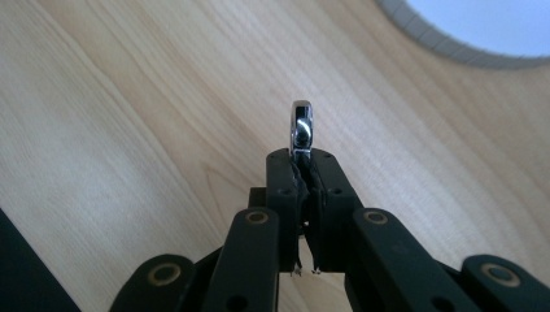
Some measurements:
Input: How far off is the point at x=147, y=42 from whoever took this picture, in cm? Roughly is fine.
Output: 16 cm.
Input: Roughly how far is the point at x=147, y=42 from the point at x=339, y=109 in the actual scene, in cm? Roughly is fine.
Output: Close to 12 cm.
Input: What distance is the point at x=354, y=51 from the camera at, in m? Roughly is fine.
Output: That's 0.16 m.
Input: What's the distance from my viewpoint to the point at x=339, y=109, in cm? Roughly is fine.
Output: About 16 cm from the camera.
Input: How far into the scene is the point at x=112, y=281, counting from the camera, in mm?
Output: I'd say 152 mm.
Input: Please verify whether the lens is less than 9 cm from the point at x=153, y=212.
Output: no
